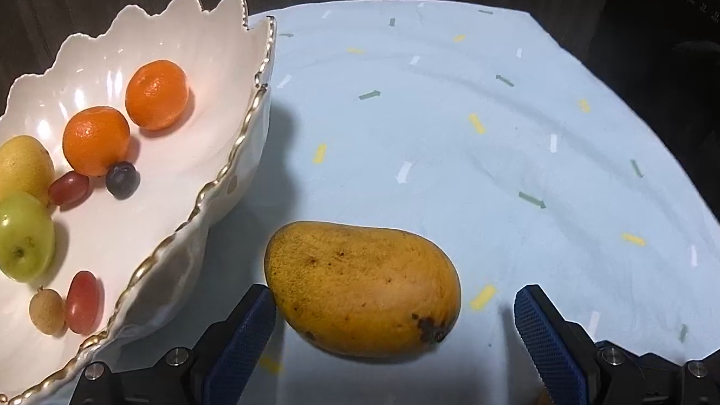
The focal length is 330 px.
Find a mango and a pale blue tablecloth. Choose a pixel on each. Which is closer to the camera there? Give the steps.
Mango: pixel (361, 288), depth ≈ 10.0 cm
Pale blue tablecloth: pixel (508, 154), depth ≈ 18.0 cm
Comparison: 10.0 < 18.0
Closer: mango
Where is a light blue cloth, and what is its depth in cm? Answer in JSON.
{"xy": [454, 154], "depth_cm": 17.8}
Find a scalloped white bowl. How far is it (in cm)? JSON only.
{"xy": [226, 176], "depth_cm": 9.1}
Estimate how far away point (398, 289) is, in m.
0.10
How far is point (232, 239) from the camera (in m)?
0.14
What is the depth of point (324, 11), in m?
0.28
